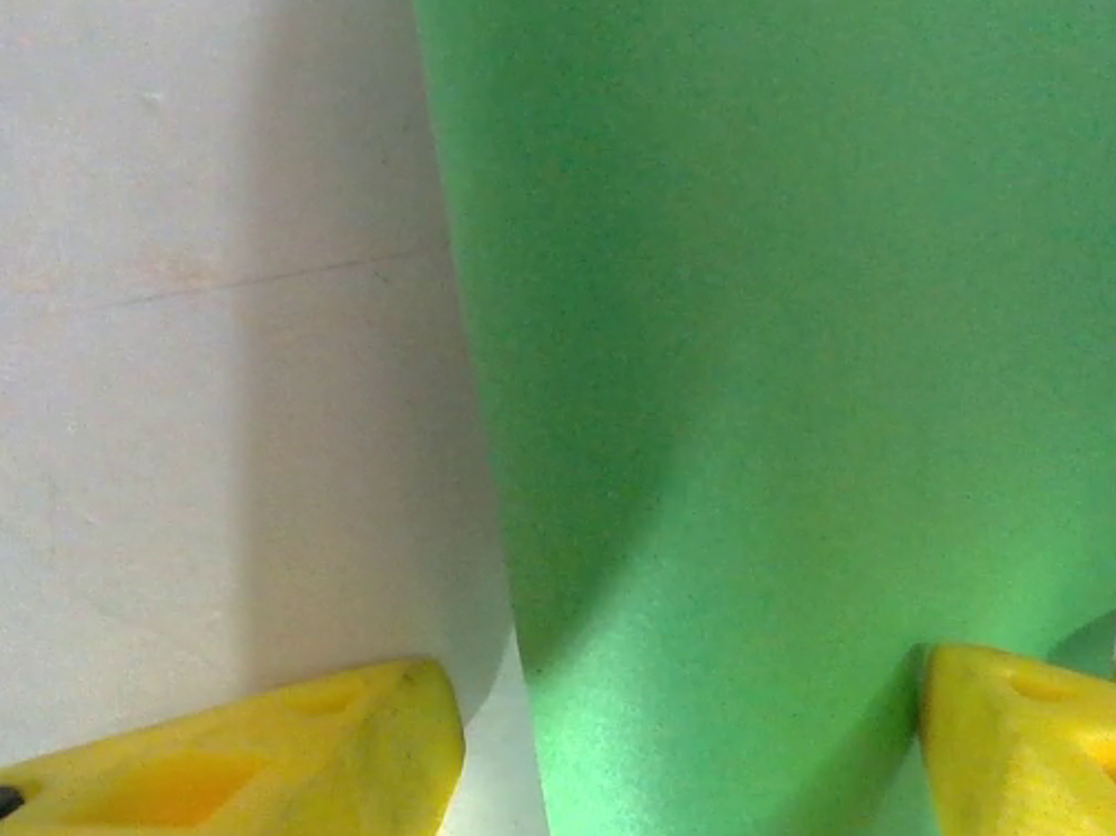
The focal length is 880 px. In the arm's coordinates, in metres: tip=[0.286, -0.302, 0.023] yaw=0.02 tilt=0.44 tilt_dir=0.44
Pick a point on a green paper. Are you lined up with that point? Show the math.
Green paper: at (813, 280)
Going straight down, the gripper lands at: (672, 691)
Error right in the image ~ 0.015 m
Error up in the image ~ 0.044 m
Image right, in the arm's axes = (cos(yaw), sin(yaw)) = (cos(0.02), sin(0.02)) = (1.000, 0.020)
Image up, in the arm's axes = (-sin(yaw), cos(yaw)) = (-0.020, 1.000)
Move = error right * image right + error up * image up = 0.015 * (1.000, 0.020) + 0.044 * (-0.020, 1.000) = (0.014, 0.044) m
New position = tip + move = (0.286, -0.302) + (0.014, 0.044) = (0.300, -0.258) m
Distance to move = sqrt(0.014**2 + 0.044**2) = 0.046 m
Lined up (within 0.02 m)? 0.046 >= 0.02, so no
